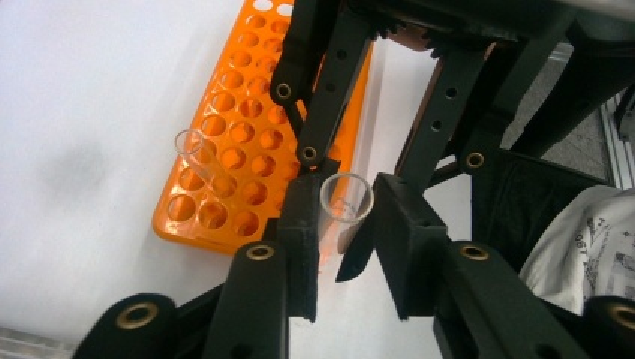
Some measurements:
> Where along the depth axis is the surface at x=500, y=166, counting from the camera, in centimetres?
Maybe 42.0 centimetres.
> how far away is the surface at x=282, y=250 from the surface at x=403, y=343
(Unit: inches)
Around 8.5 inches, point to point.
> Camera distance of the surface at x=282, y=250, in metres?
0.071 metres or so.
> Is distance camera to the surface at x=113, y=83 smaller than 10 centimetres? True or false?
False.
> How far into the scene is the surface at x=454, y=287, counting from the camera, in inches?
Close to 2.5 inches.
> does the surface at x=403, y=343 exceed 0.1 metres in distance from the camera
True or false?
True.
